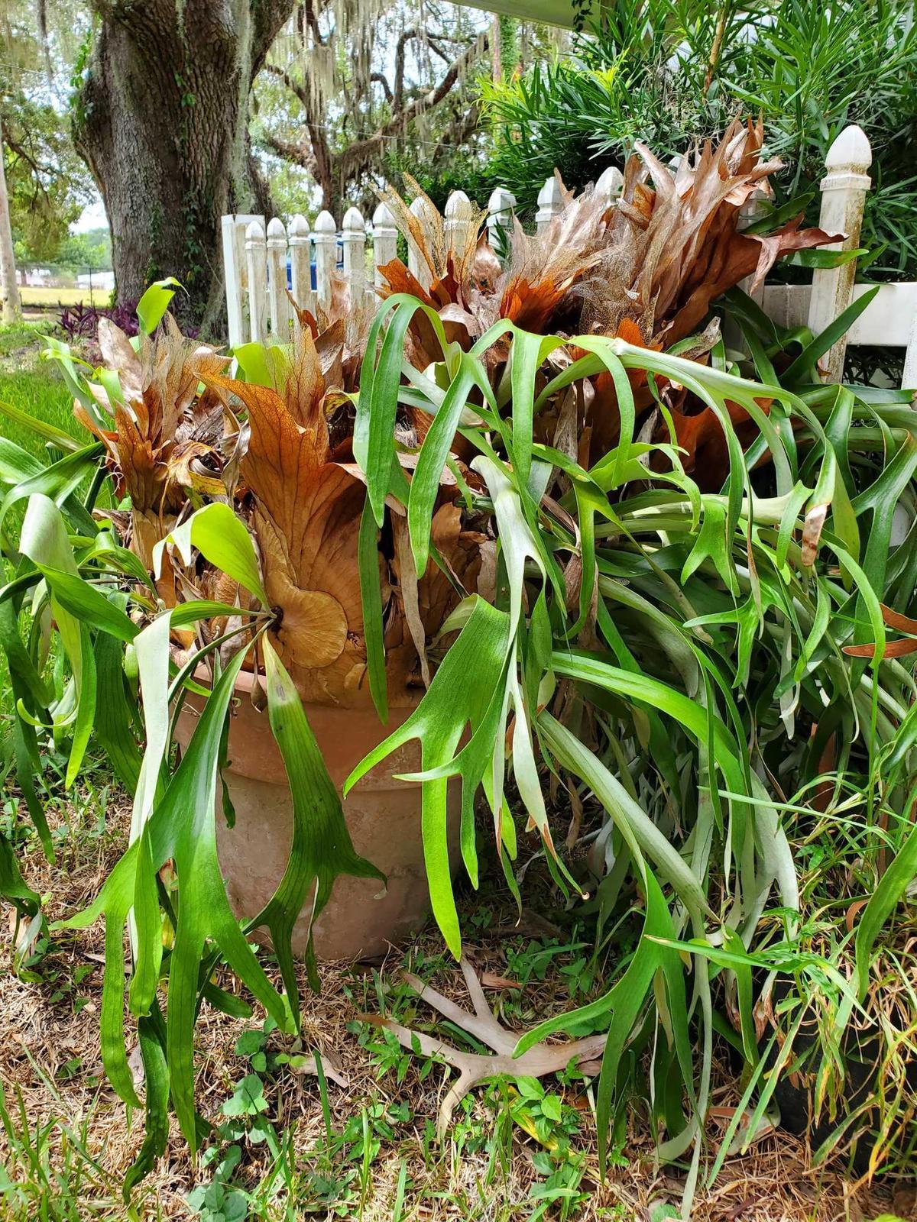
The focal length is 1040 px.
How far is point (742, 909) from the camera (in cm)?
128.3
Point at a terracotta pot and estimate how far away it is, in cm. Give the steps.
Position in the image: (364, 820)
Endpoints: (191, 696), (411, 932)
Size in the image = √((411 - 191)² + (932 - 696)²) = 323 px
Real size ≈ 46.5 cm
Distance = focal length · real size / size in the image = 1040 · 46.5 / 323 = 149.7 cm
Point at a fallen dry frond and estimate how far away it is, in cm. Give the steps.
Position in the image: (487, 1036)
Endpoints: (362, 1016), (597, 1069)
Size in the image = √((597 - 362)² + (1069 - 1016)²) = 241 px
Real size ≈ 32.3 cm
Distance = focal length · real size / size in the image = 1040 · 32.3 / 241 = 139.4 cm
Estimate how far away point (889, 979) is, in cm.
117.3
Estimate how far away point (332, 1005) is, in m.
1.481
